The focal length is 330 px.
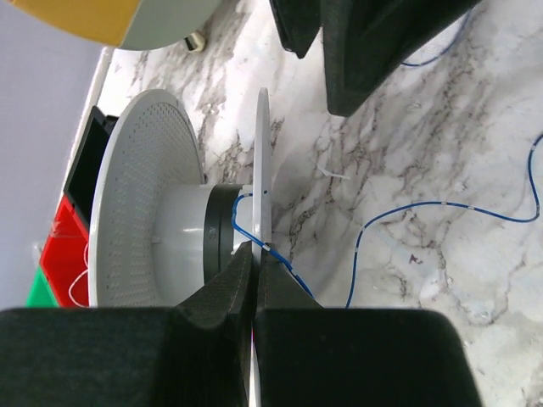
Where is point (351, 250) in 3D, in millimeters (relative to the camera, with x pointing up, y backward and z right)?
(-36, -278, 65)

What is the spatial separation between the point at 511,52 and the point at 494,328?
0.601 feet

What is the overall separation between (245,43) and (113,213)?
26.7cm

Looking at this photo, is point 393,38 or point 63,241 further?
point 63,241

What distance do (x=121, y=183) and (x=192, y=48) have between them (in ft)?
0.901

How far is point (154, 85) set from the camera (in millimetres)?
429

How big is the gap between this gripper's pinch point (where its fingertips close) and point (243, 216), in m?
0.040

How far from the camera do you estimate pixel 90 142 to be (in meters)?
0.384

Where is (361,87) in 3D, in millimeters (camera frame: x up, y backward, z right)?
(40, -111, 29)

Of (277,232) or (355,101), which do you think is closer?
(355,101)

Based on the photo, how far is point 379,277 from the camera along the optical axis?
10.45 inches

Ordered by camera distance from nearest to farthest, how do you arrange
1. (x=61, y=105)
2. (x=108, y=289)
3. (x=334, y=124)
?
(x=108, y=289)
(x=334, y=124)
(x=61, y=105)

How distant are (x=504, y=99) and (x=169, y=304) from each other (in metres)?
0.251

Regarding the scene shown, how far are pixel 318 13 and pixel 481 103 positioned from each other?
15.3cm

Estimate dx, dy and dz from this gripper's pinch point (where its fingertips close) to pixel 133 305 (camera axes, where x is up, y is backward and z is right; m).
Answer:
(-0.029, -0.011, -0.061)

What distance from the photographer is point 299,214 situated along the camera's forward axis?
30.7cm

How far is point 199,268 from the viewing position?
0.186 metres

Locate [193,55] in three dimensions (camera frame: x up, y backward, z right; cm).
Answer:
(17.8, -38.7, -9.5)

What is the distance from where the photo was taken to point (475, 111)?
0.226 metres

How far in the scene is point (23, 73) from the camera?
463 millimetres

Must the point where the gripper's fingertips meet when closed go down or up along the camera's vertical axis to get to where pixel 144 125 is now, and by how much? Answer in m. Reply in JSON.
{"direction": "up", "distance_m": 0.061}

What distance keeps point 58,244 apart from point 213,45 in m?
0.326

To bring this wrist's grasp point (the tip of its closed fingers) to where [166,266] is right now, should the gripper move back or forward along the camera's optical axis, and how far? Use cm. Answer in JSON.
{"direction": "forward", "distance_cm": 3.6}

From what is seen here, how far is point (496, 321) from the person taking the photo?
220 millimetres

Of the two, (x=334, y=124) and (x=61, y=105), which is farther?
(x=61, y=105)

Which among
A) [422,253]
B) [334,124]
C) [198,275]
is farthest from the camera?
[334,124]

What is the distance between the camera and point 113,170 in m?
0.140
